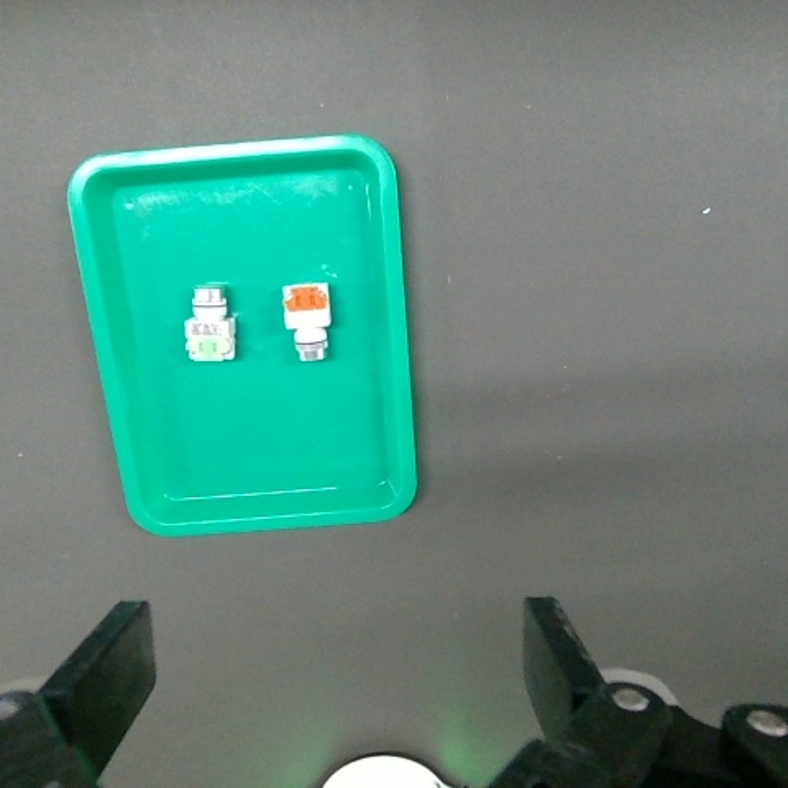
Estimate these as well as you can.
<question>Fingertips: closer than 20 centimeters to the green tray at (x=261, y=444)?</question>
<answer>nope</answer>
